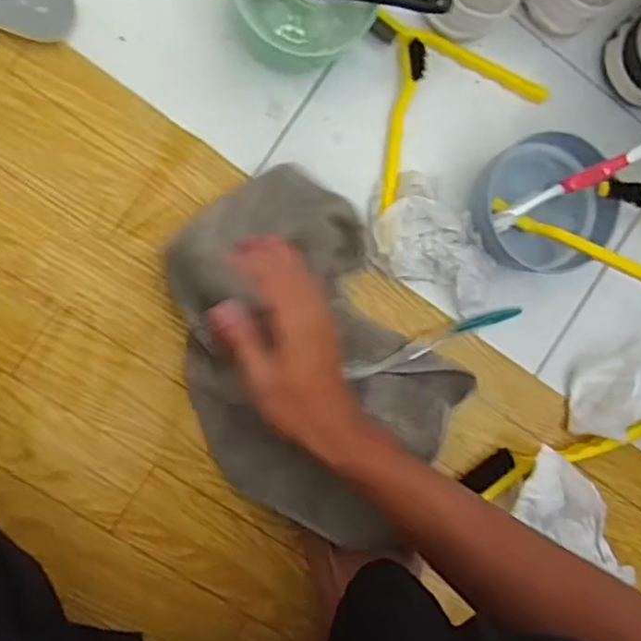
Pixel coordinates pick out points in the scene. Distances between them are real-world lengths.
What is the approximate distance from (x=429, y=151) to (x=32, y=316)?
0.347m

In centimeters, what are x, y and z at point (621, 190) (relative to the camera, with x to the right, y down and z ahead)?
(23.4, -10.2, 54.1)

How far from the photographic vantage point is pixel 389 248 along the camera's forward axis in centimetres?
54.9

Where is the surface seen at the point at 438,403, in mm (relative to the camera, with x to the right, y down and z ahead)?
(93, 68, 548)

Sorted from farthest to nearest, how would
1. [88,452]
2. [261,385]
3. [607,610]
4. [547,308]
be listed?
1. [547,308]
2. [88,452]
3. [261,385]
4. [607,610]

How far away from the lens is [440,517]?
429 mm

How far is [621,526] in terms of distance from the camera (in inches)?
24.17

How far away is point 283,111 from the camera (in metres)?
0.546

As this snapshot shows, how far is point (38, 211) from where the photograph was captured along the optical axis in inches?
19.76

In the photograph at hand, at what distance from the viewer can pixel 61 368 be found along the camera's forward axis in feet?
1.669

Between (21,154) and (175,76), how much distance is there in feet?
0.443

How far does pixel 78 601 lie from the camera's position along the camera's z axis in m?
0.521

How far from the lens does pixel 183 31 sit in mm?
525

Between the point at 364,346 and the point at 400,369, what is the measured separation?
3.7 centimetres

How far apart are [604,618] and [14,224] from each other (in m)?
0.474

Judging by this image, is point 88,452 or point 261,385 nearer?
point 261,385

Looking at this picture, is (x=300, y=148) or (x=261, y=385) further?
(x=300, y=148)

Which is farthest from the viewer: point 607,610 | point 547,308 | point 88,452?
point 547,308

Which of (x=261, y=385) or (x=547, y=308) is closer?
(x=261, y=385)

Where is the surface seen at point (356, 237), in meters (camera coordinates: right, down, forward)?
(0.026, -0.065, 0.531)

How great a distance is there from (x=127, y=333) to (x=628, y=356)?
41.8cm

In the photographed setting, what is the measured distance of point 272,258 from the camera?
0.490 m

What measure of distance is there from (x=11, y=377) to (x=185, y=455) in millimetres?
148
